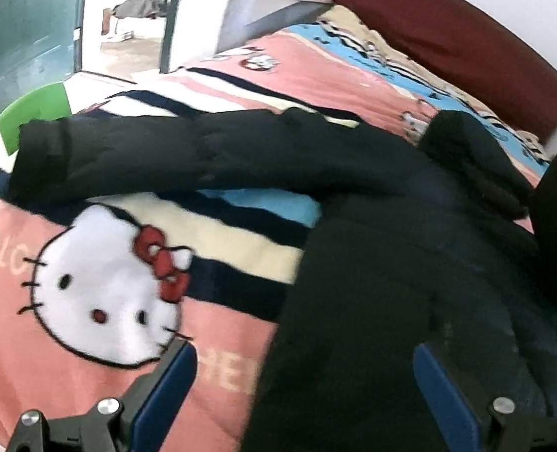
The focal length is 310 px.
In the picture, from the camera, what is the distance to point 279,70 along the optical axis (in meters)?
0.663

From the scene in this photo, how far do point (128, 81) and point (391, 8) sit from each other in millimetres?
1511

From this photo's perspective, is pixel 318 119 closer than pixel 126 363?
No

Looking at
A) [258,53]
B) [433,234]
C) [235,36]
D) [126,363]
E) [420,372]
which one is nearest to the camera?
[420,372]

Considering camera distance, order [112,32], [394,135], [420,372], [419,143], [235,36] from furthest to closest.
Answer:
[112,32]
[235,36]
[419,143]
[394,135]
[420,372]

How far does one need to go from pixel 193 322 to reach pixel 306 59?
2.726 ft

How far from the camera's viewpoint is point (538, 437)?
0.138 ft

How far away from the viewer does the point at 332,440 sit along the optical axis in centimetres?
14.5

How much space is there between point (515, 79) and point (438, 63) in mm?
477

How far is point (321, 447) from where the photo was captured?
0.141 m

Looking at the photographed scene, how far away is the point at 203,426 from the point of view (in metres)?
0.173

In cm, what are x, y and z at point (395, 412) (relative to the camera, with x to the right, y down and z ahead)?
(7.3, 11.8, 15.8)

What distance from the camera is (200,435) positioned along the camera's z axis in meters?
0.168

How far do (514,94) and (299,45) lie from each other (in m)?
1.306

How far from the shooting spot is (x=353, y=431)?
0.150 meters

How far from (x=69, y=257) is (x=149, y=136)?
0.158 metres

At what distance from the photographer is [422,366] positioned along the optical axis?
0.297ft

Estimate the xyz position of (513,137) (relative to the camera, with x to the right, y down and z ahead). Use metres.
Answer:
(1.122, -0.472, 1.124)

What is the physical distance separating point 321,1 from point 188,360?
1.699 meters

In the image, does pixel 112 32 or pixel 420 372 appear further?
pixel 112 32

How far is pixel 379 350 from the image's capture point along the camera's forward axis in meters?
0.194

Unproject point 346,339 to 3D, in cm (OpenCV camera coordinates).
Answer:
(4.7, 7.9, 20.0)

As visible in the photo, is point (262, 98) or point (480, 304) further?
point (262, 98)
